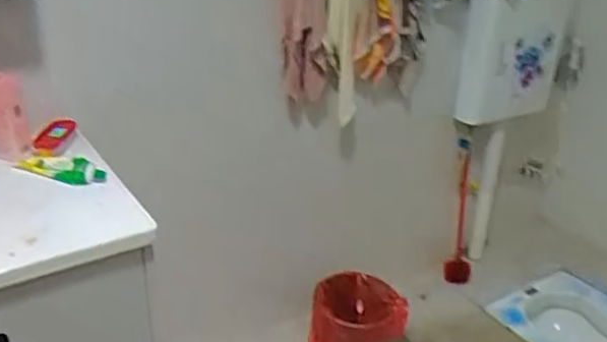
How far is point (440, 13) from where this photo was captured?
6.464 ft

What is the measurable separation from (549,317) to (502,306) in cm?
15.8

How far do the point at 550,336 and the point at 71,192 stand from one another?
4.955 ft

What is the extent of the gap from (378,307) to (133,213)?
86.5 cm

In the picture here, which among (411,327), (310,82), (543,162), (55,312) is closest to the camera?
(55,312)

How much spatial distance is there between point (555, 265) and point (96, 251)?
5.576ft

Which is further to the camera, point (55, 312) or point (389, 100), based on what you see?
point (389, 100)

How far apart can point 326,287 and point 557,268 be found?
2.876 ft

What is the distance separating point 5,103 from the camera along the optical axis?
1297mm

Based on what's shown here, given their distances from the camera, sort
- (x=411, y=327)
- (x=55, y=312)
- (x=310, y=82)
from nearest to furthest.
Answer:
(x=55, y=312)
(x=310, y=82)
(x=411, y=327)

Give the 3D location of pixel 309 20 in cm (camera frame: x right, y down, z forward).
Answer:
(1.5, -36.9, 160.3)

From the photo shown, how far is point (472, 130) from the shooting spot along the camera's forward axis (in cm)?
203.5

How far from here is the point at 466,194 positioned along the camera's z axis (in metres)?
2.32

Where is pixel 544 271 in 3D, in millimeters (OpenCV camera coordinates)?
(821, 341, 2239)

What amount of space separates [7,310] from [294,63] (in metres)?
0.93

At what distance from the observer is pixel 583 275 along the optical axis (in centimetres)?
216.4

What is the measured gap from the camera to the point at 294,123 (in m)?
1.73

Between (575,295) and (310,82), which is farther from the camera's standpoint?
(575,295)

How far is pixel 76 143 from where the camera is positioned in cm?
142.2

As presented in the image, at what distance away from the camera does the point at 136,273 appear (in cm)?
107.0

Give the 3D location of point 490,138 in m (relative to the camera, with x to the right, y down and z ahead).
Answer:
(0.574, -0.098, 2.009)

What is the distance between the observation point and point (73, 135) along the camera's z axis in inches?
56.11

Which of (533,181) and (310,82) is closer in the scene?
(310,82)
